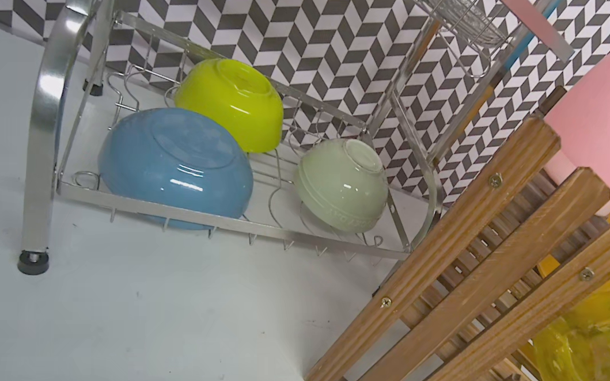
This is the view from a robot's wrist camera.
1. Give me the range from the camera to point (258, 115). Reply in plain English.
458 mm.
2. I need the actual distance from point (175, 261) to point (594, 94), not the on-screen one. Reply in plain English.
Around 375 mm, point to point.
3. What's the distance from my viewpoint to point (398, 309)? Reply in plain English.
The camera is 280 mm from point (398, 309).
